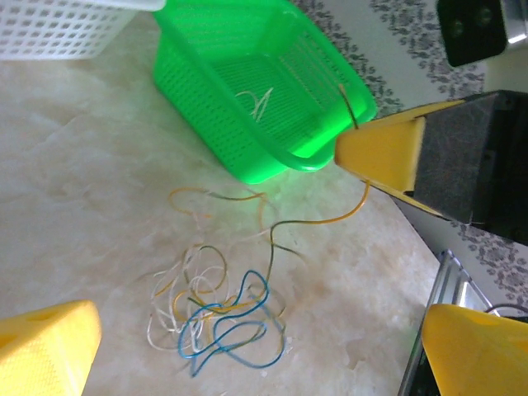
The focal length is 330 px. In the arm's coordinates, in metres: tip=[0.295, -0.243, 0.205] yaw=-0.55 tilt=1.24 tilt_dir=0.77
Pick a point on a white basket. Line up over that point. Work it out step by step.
White basket: at (39, 29)
Going straight down, the gripper lands: below the picture
Error right in the picture ~ -0.140 m
Error up in the picture ~ 0.248 m
Picture right, in the arm's axes = (cos(yaw), sin(yaw)) = (cos(-0.55), sin(-0.55)) = (0.853, -0.523)
Picture up, in the arm's axes = (-sin(yaw), cos(yaw)) = (0.523, 0.853)
Move = error right * picture right + error up * picture up = -0.140 * (0.853, -0.523) + 0.248 * (0.523, 0.853) = (0.010, 0.285) m
Target = tip + move = (0.295, -0.243) + (0.010, 0.285) = (0.305, 0.042) m
Length of the move = sqrt(0.010**2 + 0.285**2) = 0.285 m
Lined up before the move (within 0.02 m)? 0.285 >= 0.02, so no
